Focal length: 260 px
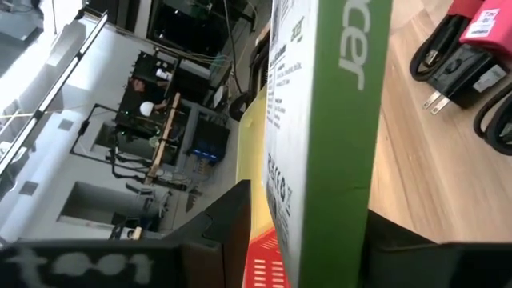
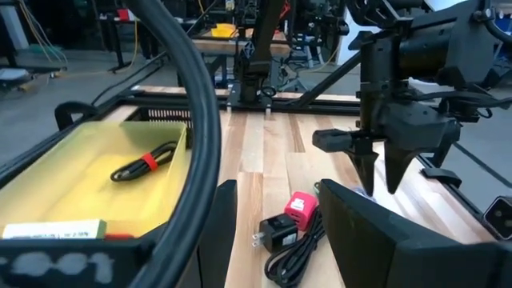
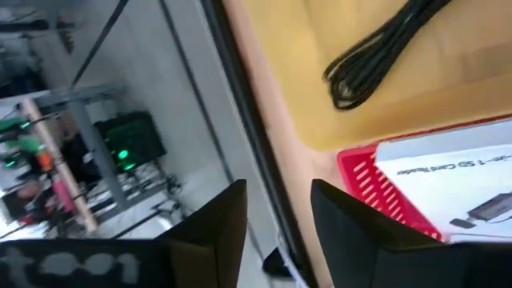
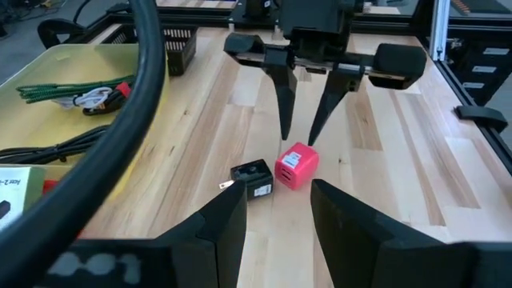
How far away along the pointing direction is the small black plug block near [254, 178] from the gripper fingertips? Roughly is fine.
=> 0.14 m.
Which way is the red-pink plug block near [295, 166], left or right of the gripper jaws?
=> Right.
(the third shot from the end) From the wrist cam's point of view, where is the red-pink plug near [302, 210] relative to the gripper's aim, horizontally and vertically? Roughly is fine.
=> Right by 0.05 m / down by 0.14 m.
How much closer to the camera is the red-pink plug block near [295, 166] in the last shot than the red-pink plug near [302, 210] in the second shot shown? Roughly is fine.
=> 0.07 m.
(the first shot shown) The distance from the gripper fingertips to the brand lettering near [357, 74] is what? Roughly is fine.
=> 0.07 m.
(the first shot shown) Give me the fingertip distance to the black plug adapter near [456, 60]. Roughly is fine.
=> 0.19 m.
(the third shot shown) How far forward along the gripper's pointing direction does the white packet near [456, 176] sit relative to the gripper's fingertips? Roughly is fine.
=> 0.03 m.
